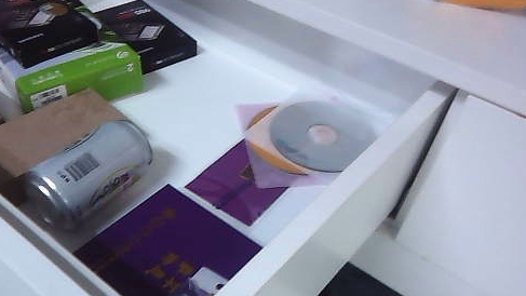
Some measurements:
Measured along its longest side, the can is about 12.7 centimetres.
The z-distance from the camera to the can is 43.3 centimetres.
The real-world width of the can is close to 5.9 centimetres.
